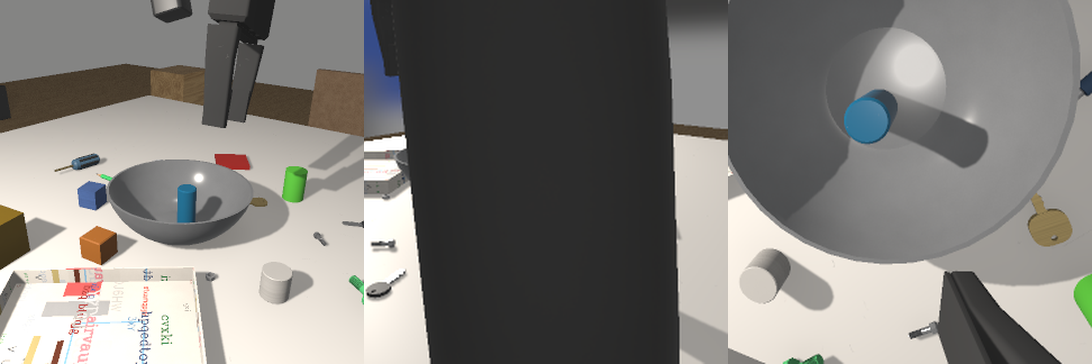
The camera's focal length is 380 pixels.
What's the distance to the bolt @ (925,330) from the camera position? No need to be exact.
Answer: 30 centimeters.
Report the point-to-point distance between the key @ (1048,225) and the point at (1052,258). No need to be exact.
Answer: 3 centimeters.
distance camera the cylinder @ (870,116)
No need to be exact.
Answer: 20 centimeters.
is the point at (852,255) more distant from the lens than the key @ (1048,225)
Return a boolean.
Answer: False
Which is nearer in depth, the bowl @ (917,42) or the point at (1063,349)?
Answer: The bowl @ (917,42).
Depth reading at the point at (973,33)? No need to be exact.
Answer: 23 centimeters.
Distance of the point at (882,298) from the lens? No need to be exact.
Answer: 30 centimeters.
